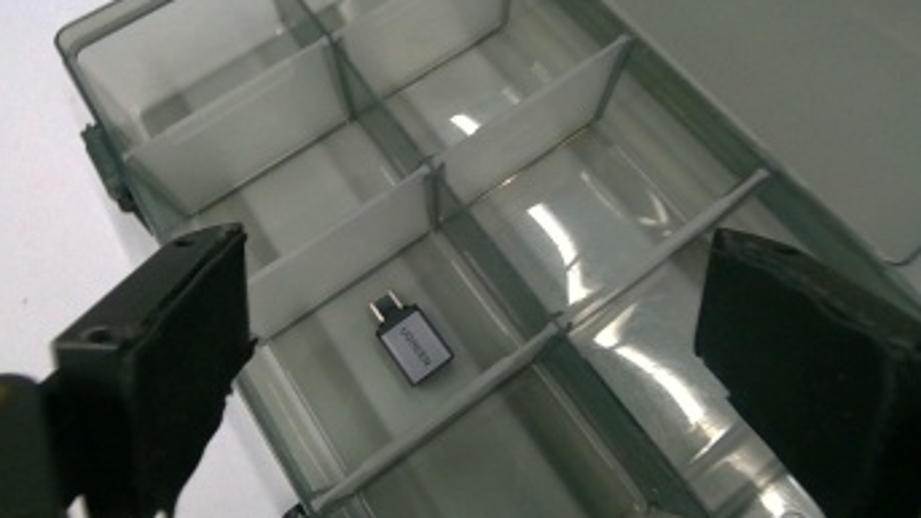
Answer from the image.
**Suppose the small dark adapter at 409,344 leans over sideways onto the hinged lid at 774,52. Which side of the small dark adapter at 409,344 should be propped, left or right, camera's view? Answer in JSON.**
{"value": "right"}

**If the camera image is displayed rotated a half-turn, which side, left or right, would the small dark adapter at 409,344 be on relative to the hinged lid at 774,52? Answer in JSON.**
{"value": "right"}

